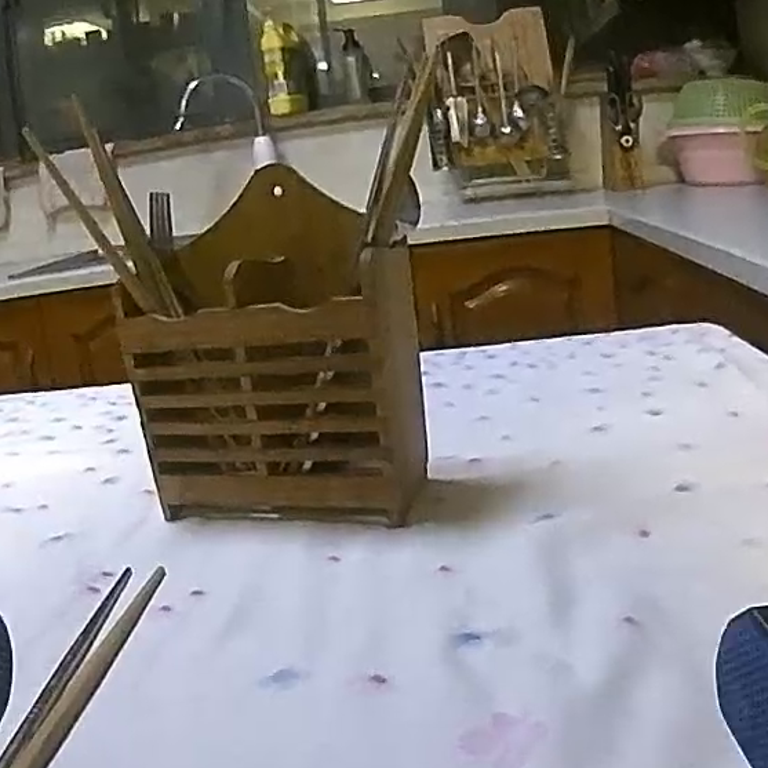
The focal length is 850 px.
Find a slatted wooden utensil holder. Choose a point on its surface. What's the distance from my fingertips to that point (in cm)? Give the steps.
Where the fingertips would meet: pixel (364, 597), depth ≈ 12.9 cm
Slatted wooden utensil holder: pixel (268, 407), depth ≈ 42.6 cm
Forward = object depth - fingertip depth = 42.6 - 12.9 = 29.7 cm
Right of the fingertips ≈ -4.6 cm
Down from the fingertips ≈ -1.4 cm
Straight-line distance = √(forward² + right² + down²) = √(29.7² + (-4.6)² + (-1.4)²) = 30.1 cm
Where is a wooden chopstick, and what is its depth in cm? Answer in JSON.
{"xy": [31, 763], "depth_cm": 25.2}
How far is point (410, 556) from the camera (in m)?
0.379
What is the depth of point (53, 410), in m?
0.723
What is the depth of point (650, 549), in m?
0.345
